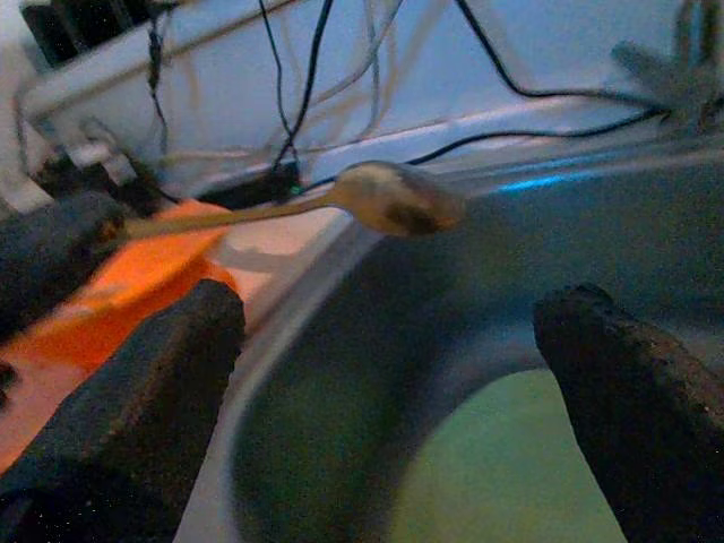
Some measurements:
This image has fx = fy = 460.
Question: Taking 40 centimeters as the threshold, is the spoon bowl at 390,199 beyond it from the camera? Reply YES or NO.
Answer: NO

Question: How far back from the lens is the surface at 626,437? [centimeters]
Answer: 7 centimeters

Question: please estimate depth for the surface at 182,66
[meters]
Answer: 0.56 meters

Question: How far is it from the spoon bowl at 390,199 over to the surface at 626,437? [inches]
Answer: 5 inches

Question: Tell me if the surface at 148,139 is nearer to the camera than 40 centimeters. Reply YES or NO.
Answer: NO

